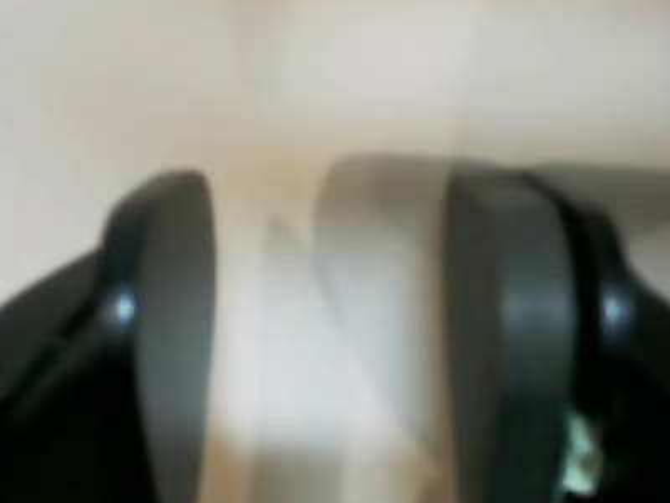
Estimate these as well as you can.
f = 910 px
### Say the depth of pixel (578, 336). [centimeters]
That's 8.8 centimetres.

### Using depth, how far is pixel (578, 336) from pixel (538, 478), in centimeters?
Close to 1.5 centimetres.

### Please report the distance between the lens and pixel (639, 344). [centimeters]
About 8.7 centimetres from the camera.

